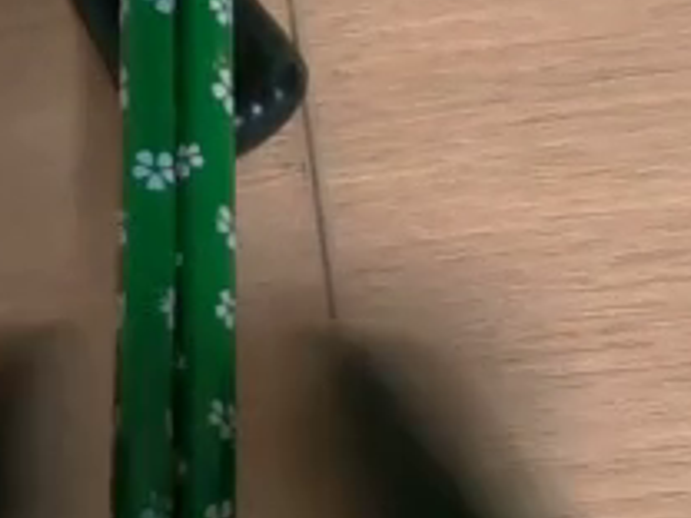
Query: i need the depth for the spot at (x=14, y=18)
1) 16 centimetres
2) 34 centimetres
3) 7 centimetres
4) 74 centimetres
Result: 1
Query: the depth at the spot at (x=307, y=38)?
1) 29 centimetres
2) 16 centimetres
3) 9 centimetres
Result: 2
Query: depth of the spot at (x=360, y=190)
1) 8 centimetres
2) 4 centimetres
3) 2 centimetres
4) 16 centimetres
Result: 4
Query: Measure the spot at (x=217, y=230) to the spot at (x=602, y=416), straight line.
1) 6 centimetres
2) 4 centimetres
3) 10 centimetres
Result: 1
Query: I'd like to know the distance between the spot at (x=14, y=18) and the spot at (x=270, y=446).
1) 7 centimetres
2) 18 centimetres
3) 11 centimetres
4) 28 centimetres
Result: 1
